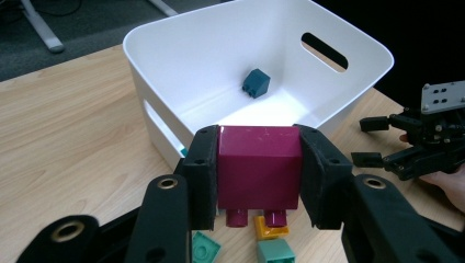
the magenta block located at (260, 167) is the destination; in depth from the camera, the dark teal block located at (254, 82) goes closer
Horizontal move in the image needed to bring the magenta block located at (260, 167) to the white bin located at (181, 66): left.
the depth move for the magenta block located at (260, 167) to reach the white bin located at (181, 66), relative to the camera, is farther
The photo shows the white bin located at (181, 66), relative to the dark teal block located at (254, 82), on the left.
